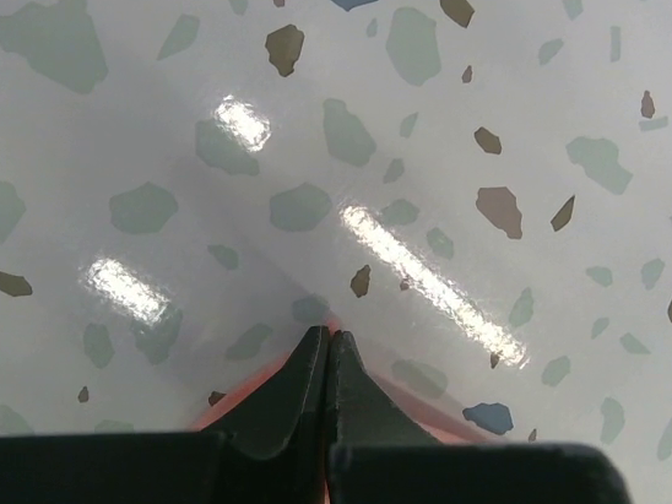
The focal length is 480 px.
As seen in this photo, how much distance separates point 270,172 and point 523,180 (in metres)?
0.080

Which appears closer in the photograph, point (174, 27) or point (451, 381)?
point (174, 27)

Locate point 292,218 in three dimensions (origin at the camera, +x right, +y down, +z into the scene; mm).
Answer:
(-13, -10, 146)

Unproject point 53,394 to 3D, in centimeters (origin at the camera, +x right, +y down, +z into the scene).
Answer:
(-8.6, 4.3, 14.8)

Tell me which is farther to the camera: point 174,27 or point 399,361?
point 399,361

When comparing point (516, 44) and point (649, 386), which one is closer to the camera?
point (516, 44)

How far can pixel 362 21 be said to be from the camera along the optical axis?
139mm

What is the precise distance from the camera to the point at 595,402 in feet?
0.547

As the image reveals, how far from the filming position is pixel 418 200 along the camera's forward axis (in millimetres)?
149

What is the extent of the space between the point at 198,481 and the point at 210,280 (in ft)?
0.386

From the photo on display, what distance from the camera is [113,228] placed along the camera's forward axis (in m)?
0.141

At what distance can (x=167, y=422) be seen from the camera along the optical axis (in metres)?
0.152

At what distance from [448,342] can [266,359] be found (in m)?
0.060

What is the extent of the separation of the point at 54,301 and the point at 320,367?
0.284ft

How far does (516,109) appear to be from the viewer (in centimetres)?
14.7

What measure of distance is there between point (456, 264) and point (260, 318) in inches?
2.55

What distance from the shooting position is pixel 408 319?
0.507 ft

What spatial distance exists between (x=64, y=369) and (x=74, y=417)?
0.052 feet

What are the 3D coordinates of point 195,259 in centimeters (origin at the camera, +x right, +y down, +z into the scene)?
(-4.2, 0.2, 14.5)

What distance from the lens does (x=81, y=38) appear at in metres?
0.132

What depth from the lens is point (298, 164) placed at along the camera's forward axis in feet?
0.471
